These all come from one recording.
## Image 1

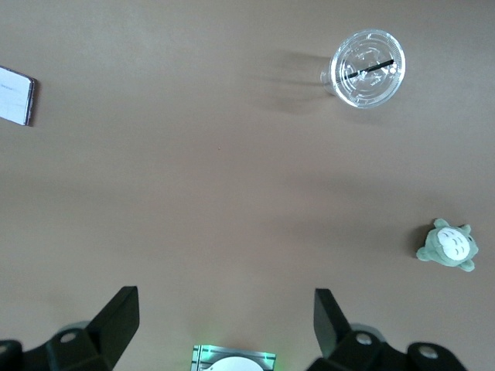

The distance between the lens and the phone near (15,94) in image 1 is fifty-two centimetres.
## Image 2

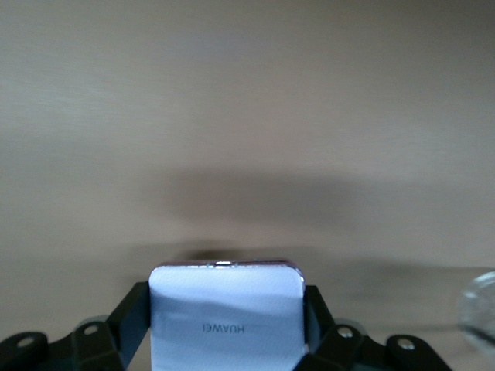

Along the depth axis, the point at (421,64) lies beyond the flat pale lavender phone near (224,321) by six centimetres.
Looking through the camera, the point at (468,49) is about twenty centimetres away.
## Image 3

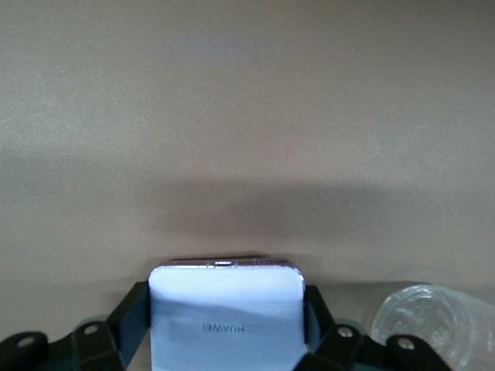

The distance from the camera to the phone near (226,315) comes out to fourteen centimetres.
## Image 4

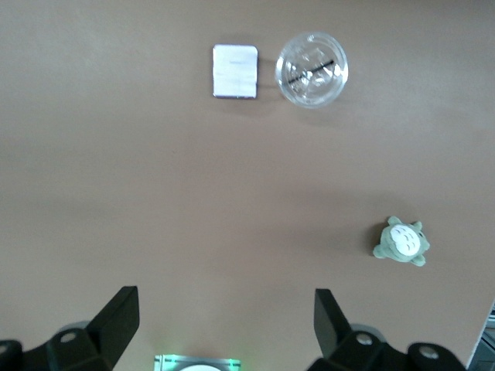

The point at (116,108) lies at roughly fifty-three centimetres from the camera.
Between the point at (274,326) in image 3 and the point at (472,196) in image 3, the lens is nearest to the point at (274,326) in image 3.
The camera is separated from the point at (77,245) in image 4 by fifty-nine centimetres.
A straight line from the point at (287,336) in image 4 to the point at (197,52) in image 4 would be sixty-three centimetres long.
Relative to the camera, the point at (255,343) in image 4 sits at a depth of sixty-nine centimetres.
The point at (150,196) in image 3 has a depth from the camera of fifteen centimetres.
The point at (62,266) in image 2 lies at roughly eighteen centimetres from the camera.
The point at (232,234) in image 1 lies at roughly sixty-two centimetres from the camera.
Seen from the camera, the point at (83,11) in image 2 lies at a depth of sixteen centimetres.
